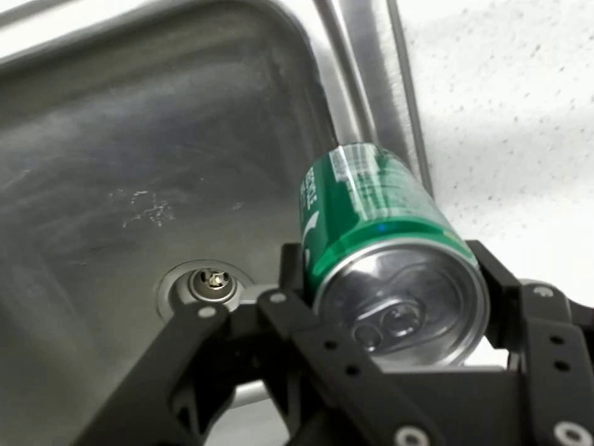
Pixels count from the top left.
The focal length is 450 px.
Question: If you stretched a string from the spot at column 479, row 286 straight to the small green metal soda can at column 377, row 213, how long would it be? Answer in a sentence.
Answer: The spot at column 479, row 286 and the small green metal soda can at column 377, row 213 are 37 millimetres apart.

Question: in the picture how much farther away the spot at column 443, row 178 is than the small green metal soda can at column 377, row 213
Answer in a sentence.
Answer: The front-to-back separation from the small green metal soda can at column 377, row 213 back to the spot at column 443, row 178 is 162 millimetres.

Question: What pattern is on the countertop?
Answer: Small grey speckles

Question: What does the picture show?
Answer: A black robotic gripper holds a green metal drink can at the edge of a stainless steel sink beside a white speckled countertop.

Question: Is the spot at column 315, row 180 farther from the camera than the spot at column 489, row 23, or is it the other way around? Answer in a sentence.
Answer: Ranking the spot at column 315, row 180 and the spot at column 489, row 23 by depth, the farther comes out as the spot at column 489, row 23.

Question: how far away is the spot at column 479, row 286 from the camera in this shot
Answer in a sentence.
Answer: In this image, the depth of the spot at column 479, row 286 is roughly 135 millimetres.

